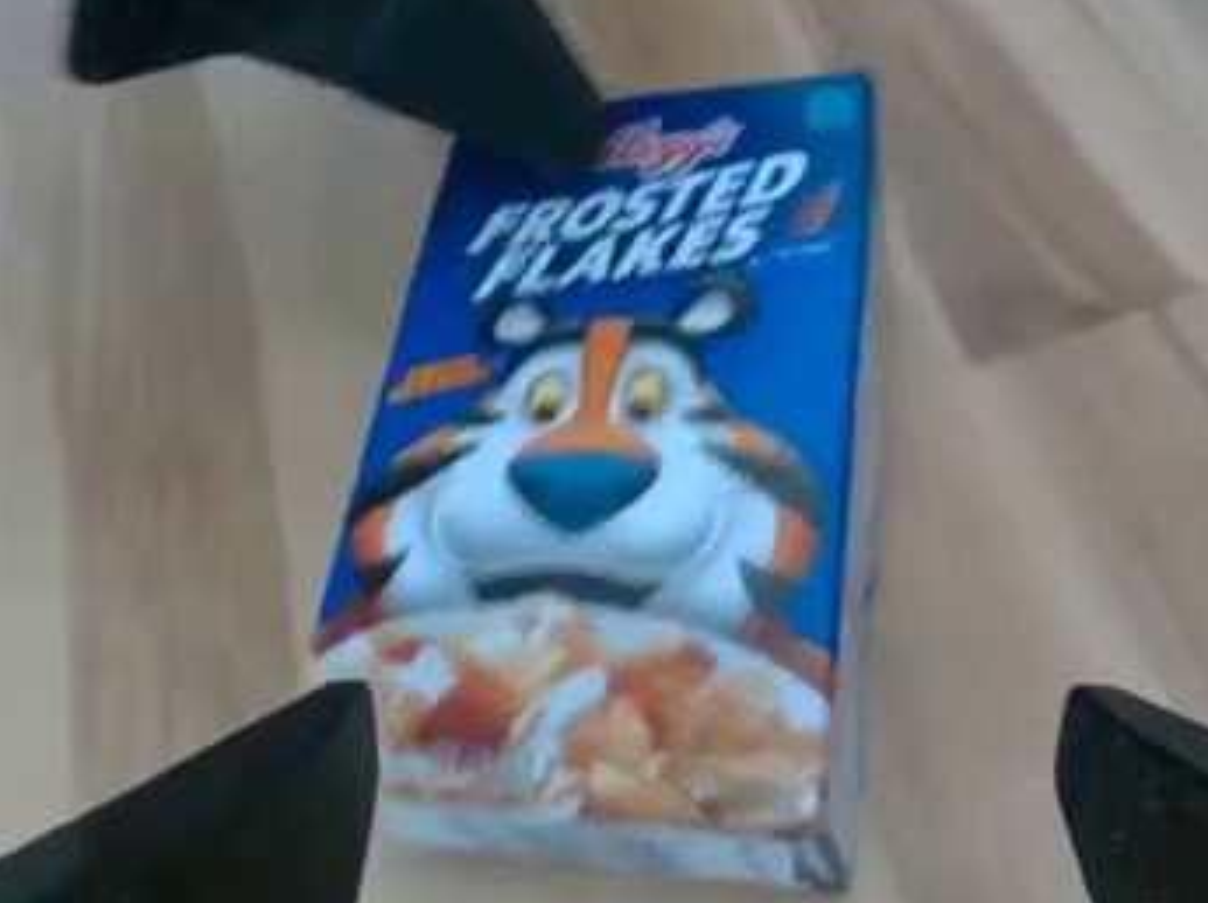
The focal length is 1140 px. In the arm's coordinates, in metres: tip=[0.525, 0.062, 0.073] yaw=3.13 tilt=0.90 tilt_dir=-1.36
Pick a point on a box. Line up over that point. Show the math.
Box: at (593, 589)
Going straight down, the gripper lands at: (779, 813)
Gap right in the image: about -0.022 m
Gap up in the image: about 0.031 m
Image right, in the arm's axes = (cos(yaw), sin(yaw)) = (cos(3.13), sin(3.13)) = (-1.000, 0.012)
Image up, in the arm's axes = (-sin(yaw), cos(yaw)) = (-0.012, -1.000)
Move = gap right * image right + gap up * image up = -0.022 * (-1.000, 0.012) + 0.031 * (-0.012, -1.000) = (0.022, -0.031) m
New position = tip + move = (0.525, 0.062) + (0.022, -0.031) = (0.547, 0.031) m
Distance to move = sqrt(0.022^2 + (-0.031)^2) = 0.038 m
Lined up before moving (within 0.02 m)? 0.038 >= 0.02, so no
